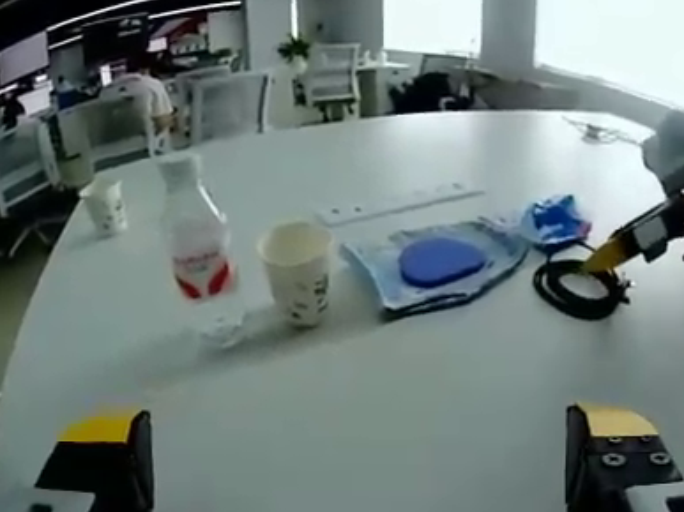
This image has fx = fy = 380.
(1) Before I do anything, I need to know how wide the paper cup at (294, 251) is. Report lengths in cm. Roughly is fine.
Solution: Approximately 5 cm.
